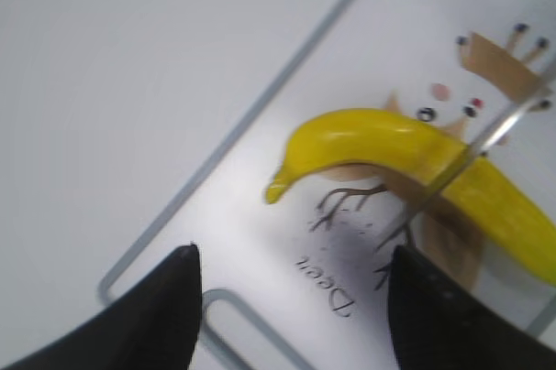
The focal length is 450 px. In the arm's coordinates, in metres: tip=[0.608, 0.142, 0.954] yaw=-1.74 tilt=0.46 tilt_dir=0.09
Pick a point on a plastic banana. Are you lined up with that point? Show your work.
Plastic banana: at (387, 139)
Going straight down, the gripper lands at: (323, 233)
Gap right in the picture: about 0.040 m
Gap up in the picture: about 0.059 m
Picture right, in the arm's axes = (cos(yaw), sin(yaw)) = (cos(-1.74), sin(-1.74)) = (-0.168, -0.986)
Picture up, in the arm's axes = (-sin(yaw), cos(yaw)) = (0.986, -0.168)
Move = gap right * picture right + gap up * picture up = 0.040 * (-0.168, -0.986) + 0.059 * (0.986, -0.168) = (0.051, -0.049) m
New position = tip + move = (0.608, 0.142) + (0.051, -0.049) = (0.659, 0.093) m
Distance to move = sqrt(0.051^2 + (-0.049)^2) = 0.071 m
Lined up (within 0.02 m)? 0.071 >= 0.02, so no
